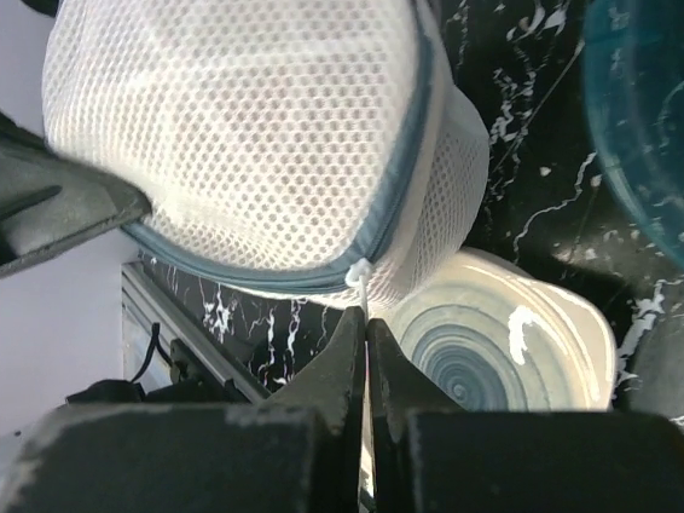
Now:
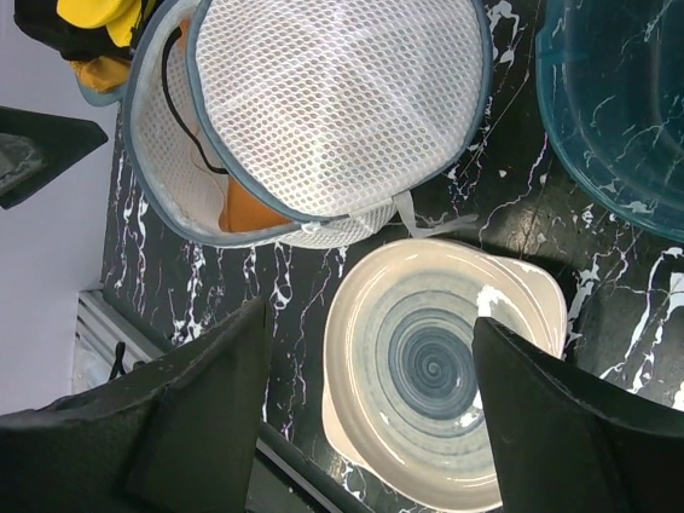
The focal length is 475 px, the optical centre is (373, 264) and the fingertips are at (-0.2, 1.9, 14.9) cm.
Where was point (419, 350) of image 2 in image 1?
[444, 369]
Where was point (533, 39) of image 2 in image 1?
[586, 7]
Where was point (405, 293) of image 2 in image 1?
[428, 305]
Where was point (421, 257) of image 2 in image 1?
[444, 268]
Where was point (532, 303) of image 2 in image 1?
[573, 338]
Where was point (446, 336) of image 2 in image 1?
[473, 358]
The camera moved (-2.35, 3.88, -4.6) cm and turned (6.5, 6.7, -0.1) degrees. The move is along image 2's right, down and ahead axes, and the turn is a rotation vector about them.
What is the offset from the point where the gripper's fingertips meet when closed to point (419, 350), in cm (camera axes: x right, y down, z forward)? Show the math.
In image 1: (444, 369)
Lens distortion: small
With the camera's turn undone = (444, 369) rotated by (-6.5, -6.7, 0.1) degrees = (389, 426)
Parallax in y = 426 - 350 = 76 px
Pixels from centre = 426 - 264 = 162 px
Depth = (focal length * move down - pixels from centre * move ahead) / parallax = (475 * 3.88 - 162 * (-4.6)) / 76 = (1843 - (-745.2)) / 76 = 2588.2 / 76 = 34.1 cm
Right of the camera = (x - centre x) * depth / focal length = (419 - 373) * 34.1 / 475 = 3.3 cm
Down from the camera = (y - centre y) * depth / focal length = (350 - 264) * 34.1 / 475 = 6.2 cm
Offset = (right, down, depth) - fingertips = (3.3, 6.2, 34.1) - (-0.2, 1.9, 14.9) = (3.5, 4.3, 19.2) cm
Between the fingers? no
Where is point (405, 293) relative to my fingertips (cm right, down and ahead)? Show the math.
In image 1: (428, 305)
Lens distortion: small
With the camera's turn undone = (428, 305) rotated by (-6.5, -6.7, 0.1) degrees = (372, 360)
Parallax in y = 360 - 293 = 67 px
Pixels from centre = 360 - 264 = 96 px
Depth = (focal length * move down - pixels from centre * move ahead) / parallax = (475 * 3.88 - 96 * (-4.6)) / 67 = (1843 - (-441.6)) / 67 = 2284.6 / 67 = 34.1 cm
Right of the camera = (x - centre x) * depth / focal length = (405 - 373) * 34.1 / 475 = 2.3 cm
Down from the camera = (y - centre y) * depth / focal length = (293 - 264) * 34.1 / 475 = 2.1 cm
Offset = (right, down, depth) - fingertips = (2.3, 2.1, 34.1) - (-0.2, 1.9, 14.9) = (2.5, 0.2, 19.2) cm
Between the fingers? no
